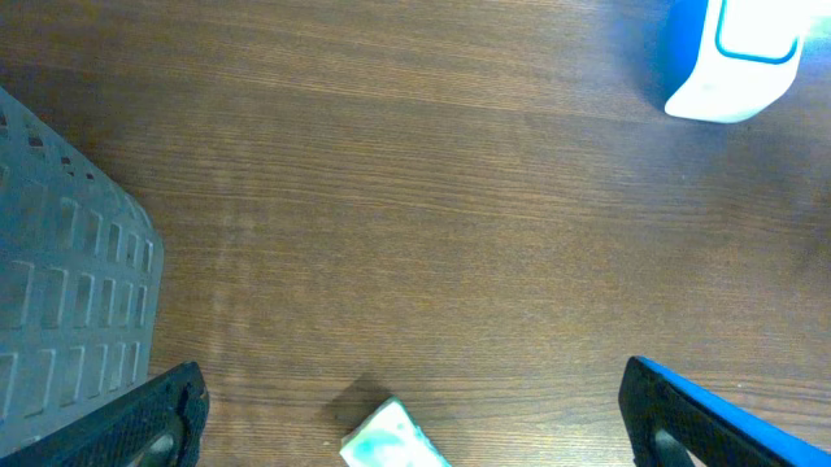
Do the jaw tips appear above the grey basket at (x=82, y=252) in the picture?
no
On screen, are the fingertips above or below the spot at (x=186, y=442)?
above
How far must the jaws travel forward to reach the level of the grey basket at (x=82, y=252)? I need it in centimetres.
11.8 centimetres
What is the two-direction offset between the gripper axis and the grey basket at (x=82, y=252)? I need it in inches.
left by 6.8 inches, then down by 1.2 inches
